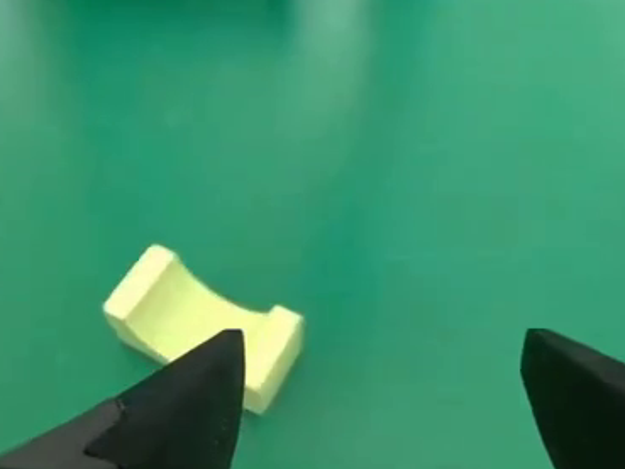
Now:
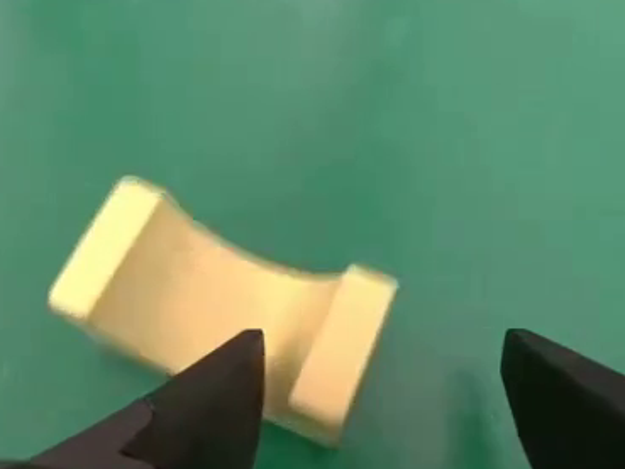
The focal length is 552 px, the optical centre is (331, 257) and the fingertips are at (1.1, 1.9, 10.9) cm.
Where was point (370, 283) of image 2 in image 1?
[284, 318]
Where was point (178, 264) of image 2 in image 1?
[179, 298]
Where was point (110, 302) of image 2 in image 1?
[138, 314]
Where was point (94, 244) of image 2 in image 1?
[132, 280]
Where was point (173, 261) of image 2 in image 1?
[176, 296]
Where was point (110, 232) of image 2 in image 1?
[142, 274]
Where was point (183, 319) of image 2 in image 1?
[177, 329]
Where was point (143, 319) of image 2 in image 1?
[154, 326]
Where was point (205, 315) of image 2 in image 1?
[193, 328]
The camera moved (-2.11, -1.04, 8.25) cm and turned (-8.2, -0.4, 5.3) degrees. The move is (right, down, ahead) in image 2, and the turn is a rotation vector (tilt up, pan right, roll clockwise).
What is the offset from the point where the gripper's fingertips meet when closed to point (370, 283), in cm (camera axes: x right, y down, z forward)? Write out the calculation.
Match in image 1: (284, 318)
Lens distortion: small
Without the rotation = (284, 318) rotated by (8.2, 0.4, -5.3) degrees = (290, 243)
Parallax in x = 290 - 370 = -80 px
Pixels from centre = 290 - 331 = -41 px
Depth = (focal length × move right - pixels from centre × move ahead) / parallax = (552 × (-2.11) - (-41) × 8.25) / (-80) = (-1164.72 - (-338.25)) / (-80) = -826.47 / (-80) = 10.3 cm
Right of the camera = (x - centre x) × depth / focal length = (370 - 331) × 10.3 / 552 = 0.7 cm
Down from the camera = (y - centre y) × depth / focal length = (283 - 257) × 10.3 / 552 = 0.5 cm
Offset = (right, down, depth) - fingertips = (0.7, 0.5, 10.3) - (1.1, 1.9, 10.9) = (-0.4, -1.4, -0.6) cm
Between the fingers? maybe
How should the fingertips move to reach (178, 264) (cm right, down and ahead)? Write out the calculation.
Match in image 1: (179, 298)
Lens distortion: small
Without the rotation = (179, 298) rotated by (8.2, 0.4, -5.3) degrees = (184, 233)
Parallax in y = 233 - 264 = -31 px
Pixels from centre = 233 - 257 = -24 px
Depth = (focal length × move down - pixels from centre × move ahead) / parallax = (552 × (-1.04) - (-24) × 8.25) / (-31) = (-574.08 - (-198)) / (-31) = -376.08 / (-31) = 12.1 cm
Right of the camera = (x - centre x) × depth / focal length = (178 - 331) × 12.1 / 552 = -3.4 cm
Down from the camera = (y - centre y) × depth / focal length = (264 - 257) × 12.1 / 552 = 0.2 cm
Offset = (right, down, depth) - fingertips = (-3.4, 0.2, 12.1) - (1.1, 1.9, 10.9) = (-4.5, -1.7, 1.2) cm
Between the fingers? no
